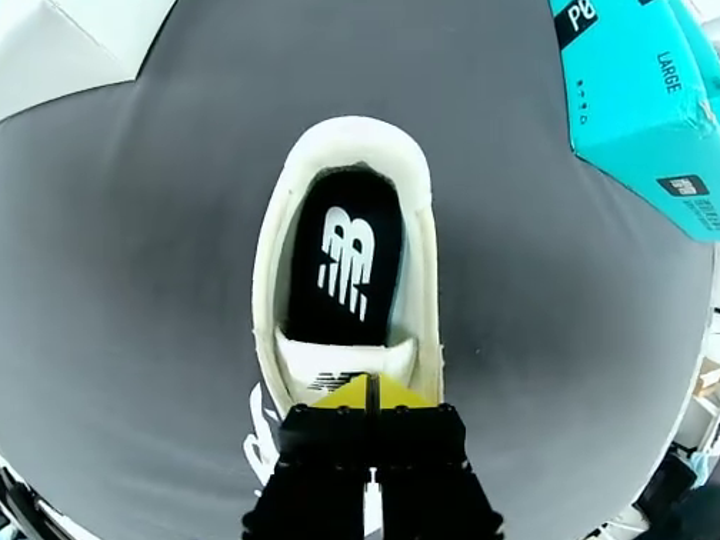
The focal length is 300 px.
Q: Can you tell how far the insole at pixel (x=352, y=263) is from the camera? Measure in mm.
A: Roughly 162 millimetres
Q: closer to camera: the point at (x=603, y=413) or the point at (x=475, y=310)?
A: The point at (x=475, y=310)
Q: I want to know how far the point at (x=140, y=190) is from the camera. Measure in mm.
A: Roughly 175 millimetres
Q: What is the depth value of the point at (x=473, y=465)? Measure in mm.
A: Roughly 230 millimetres
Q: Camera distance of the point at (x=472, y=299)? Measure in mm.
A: Roughly 212 millimetres
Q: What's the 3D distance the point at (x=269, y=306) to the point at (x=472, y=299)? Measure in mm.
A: Roughly 154 millimetres
